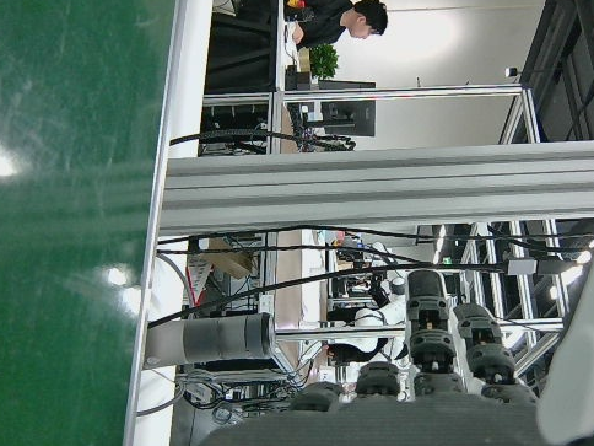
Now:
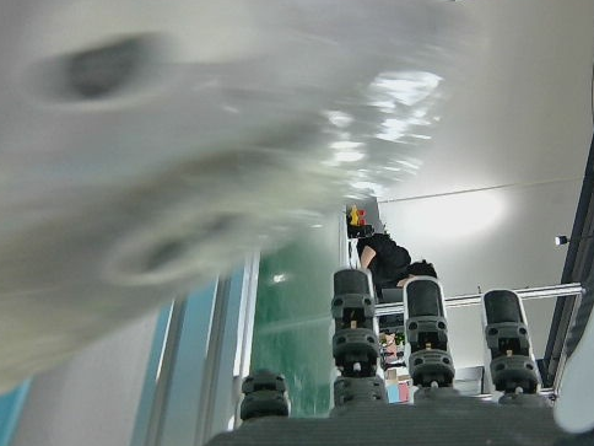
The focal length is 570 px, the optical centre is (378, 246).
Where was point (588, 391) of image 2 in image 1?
on the gripper
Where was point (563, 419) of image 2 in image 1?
on the gripper
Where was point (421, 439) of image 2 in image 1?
on the gripper
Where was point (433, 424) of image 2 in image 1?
on the gripper
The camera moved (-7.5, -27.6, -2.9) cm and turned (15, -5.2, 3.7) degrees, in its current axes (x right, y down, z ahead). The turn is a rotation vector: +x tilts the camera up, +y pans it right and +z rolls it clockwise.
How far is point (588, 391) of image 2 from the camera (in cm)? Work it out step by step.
Same point in image 1: it moves with the camera, so can't triangulate
Depth by eye ≈ 7.3 cm
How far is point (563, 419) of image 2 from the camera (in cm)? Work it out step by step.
Same point in image 1: it moves with the camera, so can't triangulate
Depth by eye ≈ 7.5 cm
